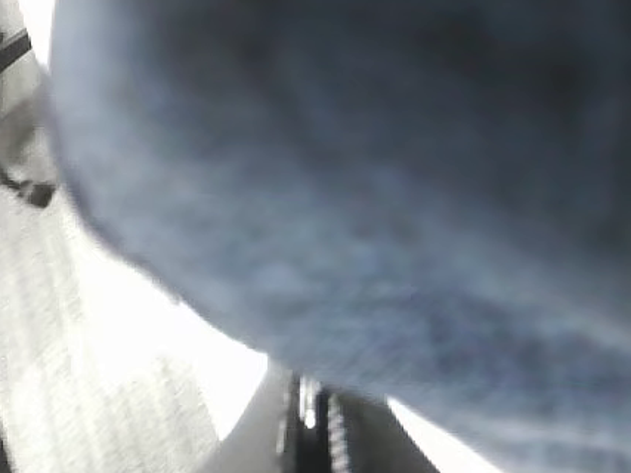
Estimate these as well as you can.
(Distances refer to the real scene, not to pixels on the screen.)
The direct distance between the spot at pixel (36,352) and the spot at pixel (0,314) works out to 0.6 ft.
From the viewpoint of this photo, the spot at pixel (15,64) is 6.3 ft away.
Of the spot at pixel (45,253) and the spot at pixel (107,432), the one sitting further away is the spot at pixel (45,253).
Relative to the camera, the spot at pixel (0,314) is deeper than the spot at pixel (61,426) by 0.8 ft.
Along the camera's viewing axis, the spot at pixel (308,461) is 0.3 ft out.
